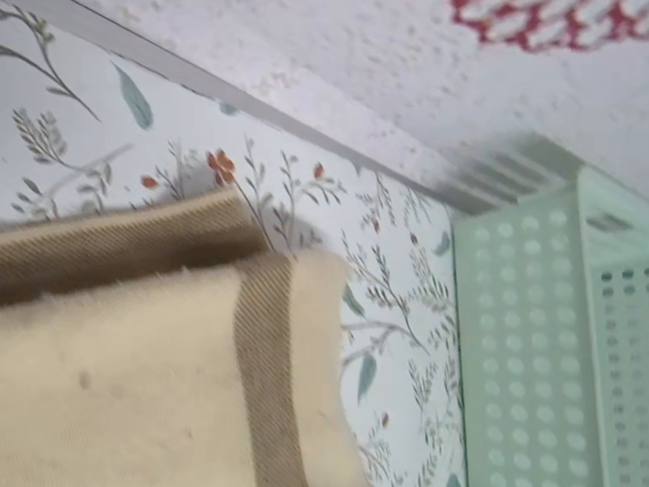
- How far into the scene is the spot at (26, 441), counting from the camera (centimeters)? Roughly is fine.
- around 16 centimeters
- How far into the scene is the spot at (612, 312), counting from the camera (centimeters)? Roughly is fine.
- around 58 centimeters
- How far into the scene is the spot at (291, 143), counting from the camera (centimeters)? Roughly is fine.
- around 31 centimeters
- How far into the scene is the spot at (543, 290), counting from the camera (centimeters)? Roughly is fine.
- around 39 centimeters
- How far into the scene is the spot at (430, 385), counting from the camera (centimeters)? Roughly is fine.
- around 37 centimeters
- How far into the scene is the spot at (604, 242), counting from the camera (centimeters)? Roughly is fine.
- around 52 centimeters
